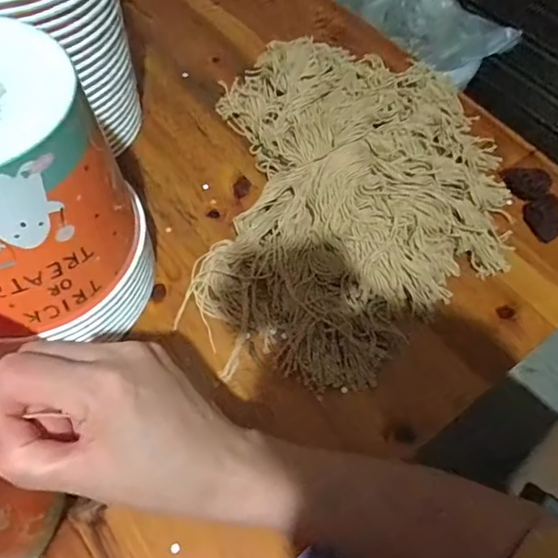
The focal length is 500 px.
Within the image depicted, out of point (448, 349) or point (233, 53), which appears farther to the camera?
point (233, 53)

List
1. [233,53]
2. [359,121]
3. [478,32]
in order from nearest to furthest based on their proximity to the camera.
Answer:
[359,121], [233,53], [478,32]

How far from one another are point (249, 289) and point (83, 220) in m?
0.153

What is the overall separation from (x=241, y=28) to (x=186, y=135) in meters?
0.195

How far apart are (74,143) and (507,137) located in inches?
17.93

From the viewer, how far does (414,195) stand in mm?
416

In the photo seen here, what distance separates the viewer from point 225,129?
51.7cm

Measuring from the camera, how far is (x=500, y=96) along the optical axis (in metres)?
1.333

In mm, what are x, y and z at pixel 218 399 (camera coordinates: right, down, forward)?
(-46, 91, 375)

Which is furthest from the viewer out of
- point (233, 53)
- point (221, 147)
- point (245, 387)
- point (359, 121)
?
point (233, 53)

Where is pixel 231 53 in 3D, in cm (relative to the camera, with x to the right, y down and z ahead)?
(-5.6, -26.5, 58.3)

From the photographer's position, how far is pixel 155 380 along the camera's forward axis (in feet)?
0.758

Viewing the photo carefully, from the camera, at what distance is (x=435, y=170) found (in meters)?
0.439

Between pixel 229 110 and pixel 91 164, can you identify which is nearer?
pixel 91 164

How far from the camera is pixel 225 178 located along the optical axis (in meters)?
0.484

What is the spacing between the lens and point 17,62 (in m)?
0.279

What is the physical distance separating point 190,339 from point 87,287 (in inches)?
3.83

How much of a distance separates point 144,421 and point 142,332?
189 millimetres

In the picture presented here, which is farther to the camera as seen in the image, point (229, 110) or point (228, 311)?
point (229, 110)

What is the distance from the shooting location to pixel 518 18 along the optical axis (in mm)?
1098

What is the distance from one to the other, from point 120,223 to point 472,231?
0.296m

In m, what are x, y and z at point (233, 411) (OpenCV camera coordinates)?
(-0.034, 0.100, 0.374)

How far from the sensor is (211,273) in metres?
0.417
